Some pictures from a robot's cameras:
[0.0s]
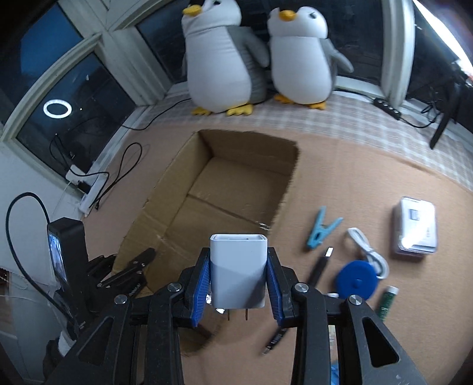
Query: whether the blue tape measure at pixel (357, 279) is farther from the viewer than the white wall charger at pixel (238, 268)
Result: yes
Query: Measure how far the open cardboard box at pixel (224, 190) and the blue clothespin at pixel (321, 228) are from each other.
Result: 5.7 inches
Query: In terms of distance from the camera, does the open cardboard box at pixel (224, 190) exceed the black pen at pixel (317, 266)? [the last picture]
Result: yes
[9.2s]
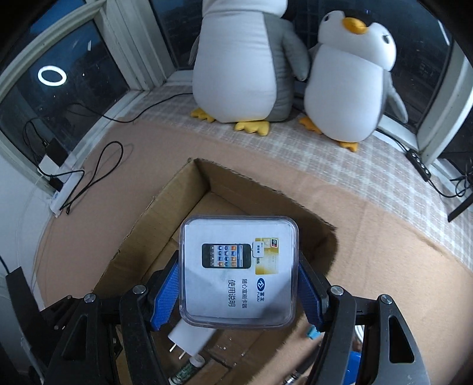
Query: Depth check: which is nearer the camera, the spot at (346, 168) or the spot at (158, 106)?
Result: the spot at (346, 168)
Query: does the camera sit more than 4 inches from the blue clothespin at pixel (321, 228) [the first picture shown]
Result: yes
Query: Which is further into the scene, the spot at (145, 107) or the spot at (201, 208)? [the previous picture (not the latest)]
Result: the spot at (145, 107)
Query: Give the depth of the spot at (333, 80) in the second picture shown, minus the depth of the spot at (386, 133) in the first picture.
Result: -2.4 inches
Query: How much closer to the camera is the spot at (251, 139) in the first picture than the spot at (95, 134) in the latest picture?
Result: 5.3 inches
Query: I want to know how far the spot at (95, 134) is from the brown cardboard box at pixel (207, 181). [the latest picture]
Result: 16.3 inches
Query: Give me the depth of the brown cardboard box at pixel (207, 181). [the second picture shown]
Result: 8.9 inches
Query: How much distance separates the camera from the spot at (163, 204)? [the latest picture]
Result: 7.3 inches
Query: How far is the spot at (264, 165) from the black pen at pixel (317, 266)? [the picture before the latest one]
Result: 6.1 inches
